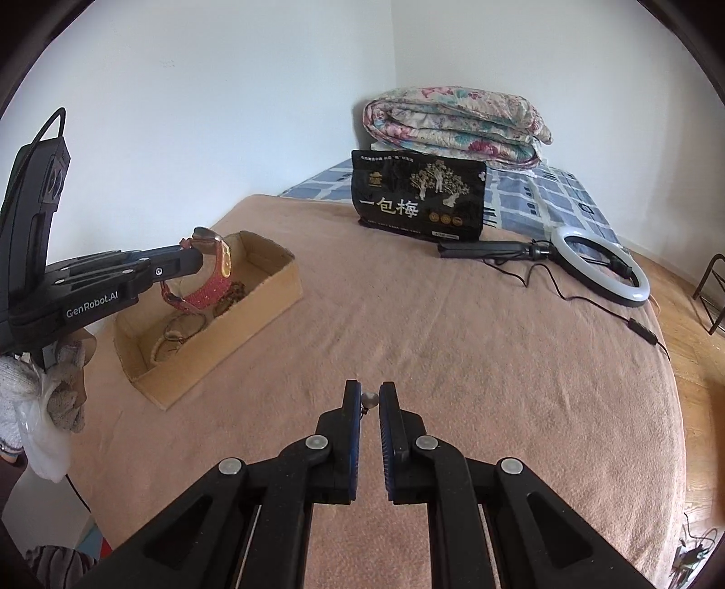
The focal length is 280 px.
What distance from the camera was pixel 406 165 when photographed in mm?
406

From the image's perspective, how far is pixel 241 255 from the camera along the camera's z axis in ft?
1.439

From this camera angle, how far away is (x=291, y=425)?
24.7 centimetres

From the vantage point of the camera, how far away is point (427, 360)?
11.56 inches

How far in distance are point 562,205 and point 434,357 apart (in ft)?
2.547

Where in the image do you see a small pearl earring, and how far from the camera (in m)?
[370,400], 0.126 m

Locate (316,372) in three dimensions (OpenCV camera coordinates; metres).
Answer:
(-0.052, 0.062, 0.291)

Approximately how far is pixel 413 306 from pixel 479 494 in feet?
0.993

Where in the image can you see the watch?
(213,276)

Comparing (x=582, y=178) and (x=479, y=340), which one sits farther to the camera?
(x=582, y=178)

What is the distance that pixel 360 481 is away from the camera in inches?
8.15

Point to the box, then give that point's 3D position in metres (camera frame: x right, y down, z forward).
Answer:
(277, 290), at (-0.107, -0.030, 0.328)

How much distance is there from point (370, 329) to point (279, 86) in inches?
30.10

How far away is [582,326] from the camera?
308mm

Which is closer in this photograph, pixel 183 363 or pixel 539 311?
pixel 183 363

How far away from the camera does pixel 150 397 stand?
23.2 cm

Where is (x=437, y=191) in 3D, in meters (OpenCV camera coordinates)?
(0.117, -0.199, 0.409)

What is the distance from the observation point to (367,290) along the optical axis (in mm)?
383

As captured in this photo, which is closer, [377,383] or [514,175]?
[377,383]

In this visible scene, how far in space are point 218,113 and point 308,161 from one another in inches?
15.76
